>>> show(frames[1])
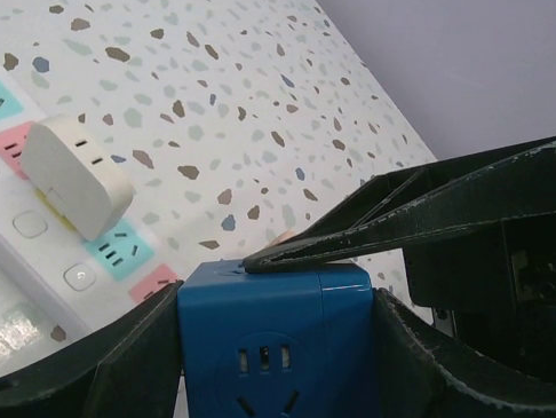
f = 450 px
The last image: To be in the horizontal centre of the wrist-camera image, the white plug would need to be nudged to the right.
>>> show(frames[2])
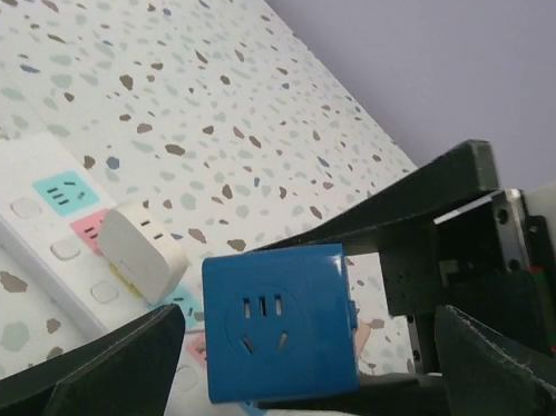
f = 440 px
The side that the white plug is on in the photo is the left.
